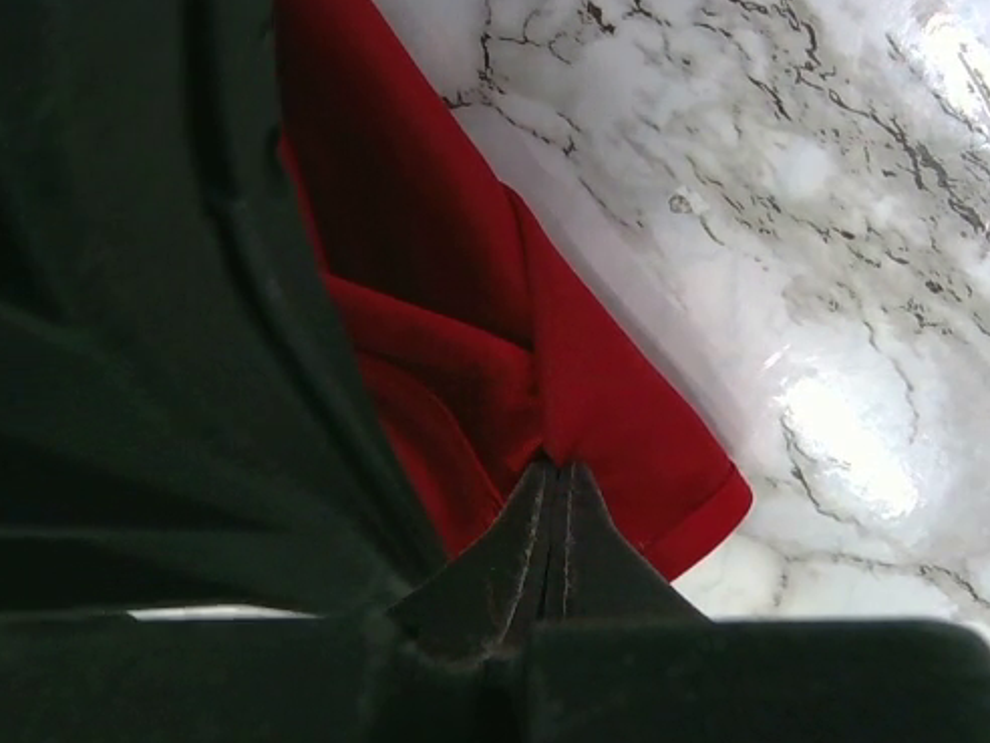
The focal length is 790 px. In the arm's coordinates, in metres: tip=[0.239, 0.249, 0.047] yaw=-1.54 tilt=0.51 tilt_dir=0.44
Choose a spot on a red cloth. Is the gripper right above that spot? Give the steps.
Red cloth: at (496, 363)
Spot straight below the gripper: (597, 410)
Offset right in the image ≈ -0.014 m
Offset up in the image ≈ 0.019 m
Image right, in the arm's axes = (cos(yaw), sin(yaw)) = (cos(-1.54), sin(-1.54)) = (0.031, -1.000)
Image up, in the arm's axes = (-sin(yaw), cos(yaw)) = (1.000, 0.031)
Move = offset right · image right + offset up · image up = -0.014 · (0.031, -1.000) + 0.019 · (1.000, 0.031) = (0.019, 0.015) m
New position = tip + move = (0.239, 0.249) + (0.019, 0.015) = (0.258, 0.264) m
Length of the move = √(0.019² + 0.015²) = 0.024 m
Lined up (within 0.02 m)? 0.024 ≥ 0.02, so no
